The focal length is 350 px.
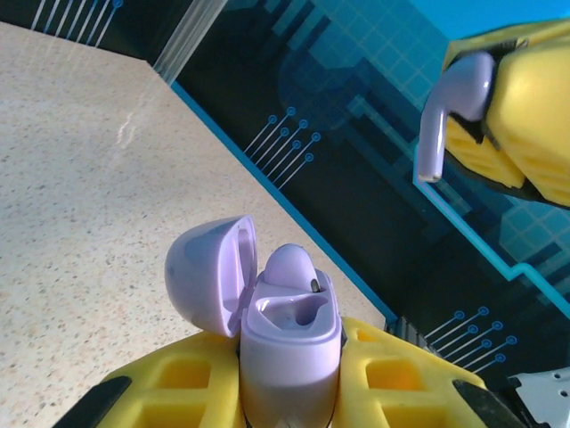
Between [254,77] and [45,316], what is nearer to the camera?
[45,316]

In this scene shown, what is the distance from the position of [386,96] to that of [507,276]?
1.299 feet

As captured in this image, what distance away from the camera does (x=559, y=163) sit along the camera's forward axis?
89mm

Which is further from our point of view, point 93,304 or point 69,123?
point 69,123

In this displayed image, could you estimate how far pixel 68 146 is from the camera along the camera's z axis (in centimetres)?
38.7

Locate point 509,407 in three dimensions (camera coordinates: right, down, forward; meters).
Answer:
(0.228, 0.197, 0.348)

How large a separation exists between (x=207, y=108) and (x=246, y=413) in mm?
770

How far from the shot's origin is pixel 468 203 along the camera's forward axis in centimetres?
62.5

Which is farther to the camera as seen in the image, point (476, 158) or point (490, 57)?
point (476, 158)

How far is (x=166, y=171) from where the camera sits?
0.487 meters

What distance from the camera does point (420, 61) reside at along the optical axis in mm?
606

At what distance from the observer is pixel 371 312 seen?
2.046 feet

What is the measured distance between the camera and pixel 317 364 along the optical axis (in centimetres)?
6.2

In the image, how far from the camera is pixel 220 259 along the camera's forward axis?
65 mm

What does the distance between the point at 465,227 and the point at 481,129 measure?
61.3cm

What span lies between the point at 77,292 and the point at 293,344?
0.279 meters

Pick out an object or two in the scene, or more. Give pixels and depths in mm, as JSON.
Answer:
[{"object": "lavender earbud", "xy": [454, 94], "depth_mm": 85}, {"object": "lavender charging case", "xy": [289, 343], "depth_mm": 61}]

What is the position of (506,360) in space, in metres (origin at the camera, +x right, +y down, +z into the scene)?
(0.424, 0.281, 0.657)
